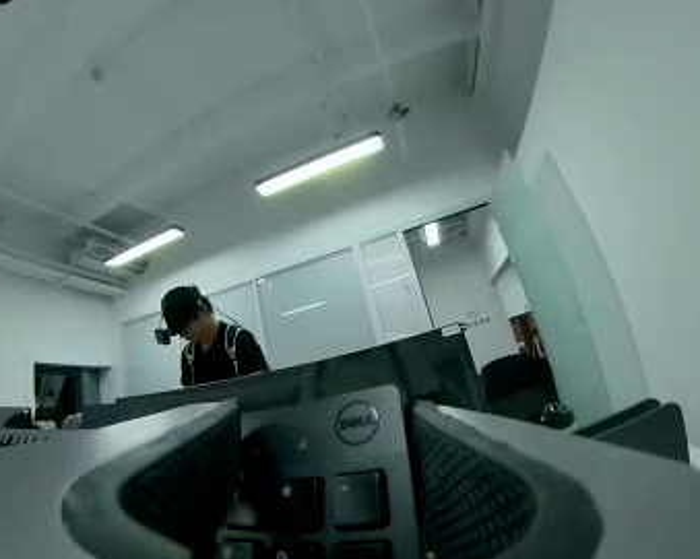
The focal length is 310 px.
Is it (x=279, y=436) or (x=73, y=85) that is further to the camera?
(x=73, y=85)

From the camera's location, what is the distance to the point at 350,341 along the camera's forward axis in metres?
2.900

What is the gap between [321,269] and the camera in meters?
3.124

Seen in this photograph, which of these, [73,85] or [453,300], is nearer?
[73,85]

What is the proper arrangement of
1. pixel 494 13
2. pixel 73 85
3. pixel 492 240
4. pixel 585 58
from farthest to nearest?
pixel 492 240 → pixel 494 13 → pixel 73 85 → pixel 585 58

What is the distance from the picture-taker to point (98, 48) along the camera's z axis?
142.5 cm

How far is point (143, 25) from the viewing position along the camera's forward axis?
144.2 centimetres

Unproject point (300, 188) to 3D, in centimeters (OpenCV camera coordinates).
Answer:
(-54.9, -101.6, 334.0)

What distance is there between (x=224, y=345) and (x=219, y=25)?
2.178 metres

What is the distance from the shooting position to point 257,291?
3.277 meters

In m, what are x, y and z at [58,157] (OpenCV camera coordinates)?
(-2.828, -1.146, 2.142)

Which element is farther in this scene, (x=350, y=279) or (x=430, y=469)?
(x=350, y=279)

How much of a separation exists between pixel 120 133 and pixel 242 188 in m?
1.538

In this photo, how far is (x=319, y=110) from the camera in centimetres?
275.6

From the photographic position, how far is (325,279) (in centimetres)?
309.0

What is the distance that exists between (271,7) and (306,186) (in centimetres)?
187.2

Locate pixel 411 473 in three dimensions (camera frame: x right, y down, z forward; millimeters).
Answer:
(21, 65, 96)

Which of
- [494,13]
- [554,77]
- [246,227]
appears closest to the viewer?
[554,77]

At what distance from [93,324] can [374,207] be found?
402.3cm

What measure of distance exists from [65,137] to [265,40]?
6.700ft

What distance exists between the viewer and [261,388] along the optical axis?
413mm

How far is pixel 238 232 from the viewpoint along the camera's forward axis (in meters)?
3.459

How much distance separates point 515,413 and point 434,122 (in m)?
2.895
